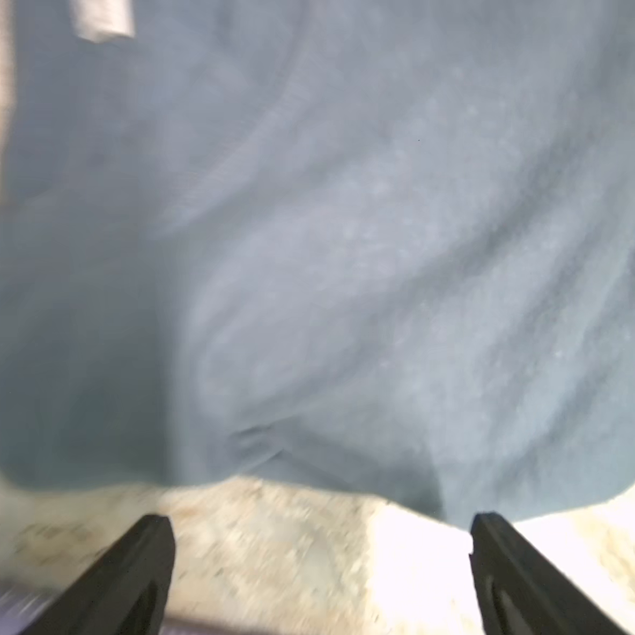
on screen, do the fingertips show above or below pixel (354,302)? below
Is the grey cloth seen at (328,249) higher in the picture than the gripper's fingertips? yes
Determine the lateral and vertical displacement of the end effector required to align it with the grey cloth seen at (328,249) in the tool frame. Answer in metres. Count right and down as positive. 0.002, -0.053
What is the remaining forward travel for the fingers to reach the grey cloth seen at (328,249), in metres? 0.061
